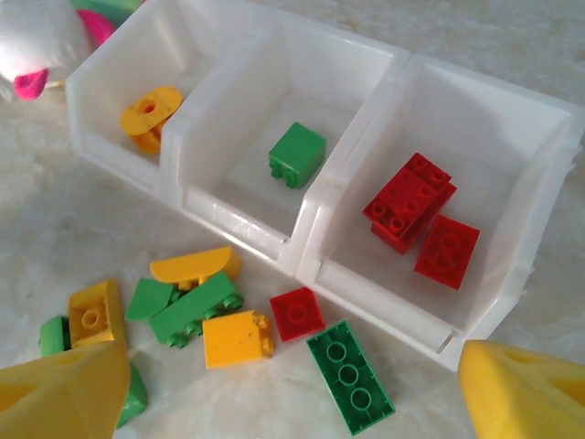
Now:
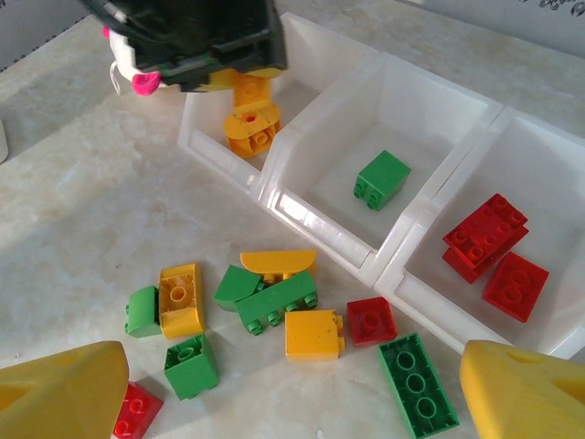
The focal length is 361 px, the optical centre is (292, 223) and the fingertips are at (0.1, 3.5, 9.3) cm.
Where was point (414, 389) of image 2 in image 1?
[346, 382]
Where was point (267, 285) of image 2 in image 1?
[182, 294]
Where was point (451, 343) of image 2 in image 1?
[380, 326]
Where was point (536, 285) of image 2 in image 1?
[467, 247]
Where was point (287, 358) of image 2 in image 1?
[212, 369]
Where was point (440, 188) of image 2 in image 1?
[345, 160]
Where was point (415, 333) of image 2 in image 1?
[344, 320]
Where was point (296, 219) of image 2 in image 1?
[206, 215]
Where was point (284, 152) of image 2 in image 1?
[176, 145]
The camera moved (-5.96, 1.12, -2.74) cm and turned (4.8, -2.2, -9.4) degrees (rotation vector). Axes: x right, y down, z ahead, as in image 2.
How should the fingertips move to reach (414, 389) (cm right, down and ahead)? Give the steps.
Match in image 1: (346, 382)
Lens distortion: small
With the camera's turn undone = (346, 382) rotated by (-4.8, 2.2, 9.4) degrees = (332, 429)
Disparity in x = 332 - 414 = -82 px
Pixels from centre = 332 - 292 = 40 px
Depth = (focal length × move right - pixels from centre × move ahead) / disparity = (361 × (-5.96) - 40 × (-2.74)) / (-82) = (-2151.56 - (-109.6)) / (-82) = -2041.96 / (-82) = 24.9 cm
Right of the camera ≈ 8.5 cm
Down from the camera ≈ 11.6 cm
Offset = (right, down, depth) - fingertips = (8.5, 11.6, 24.9) - (0.1, 3.5, 9.3) = (8.4, 8.1, 15.6) cm
Would closing now pinch that exact spot? no
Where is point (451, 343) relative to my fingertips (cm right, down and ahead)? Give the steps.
Match in image 1: (380, 326)
Lens distortion: small
With the camera's turn undone = (380, 326) rotated by (-4.8, 2.2, 9.4) degrees = (376, 375)
Disparity in x = 376 - 451 = -75 px
Pixels from centre = 376 - 292 = 84 px
Depth = (focal length × move right - pixels from centre × move ahead) / disparity = (361 × (-5.96) - 84 × (-2.74)) / (-75) = (-2151.56 - (-230.16)) / (-75) = -1921.4 / (-75) = 25.6 cm
Right of the camera ≈ 11.4 cm
Down from the camera ≈ 8.6 cm
Offset = (right, down, depth) - fingertips = (11.4, 8.6, 25.6) - (0.1, 3.5, 9.3) = (11.3, 5.1, 16.3) cm
Would closing now pinch that exact spot? no
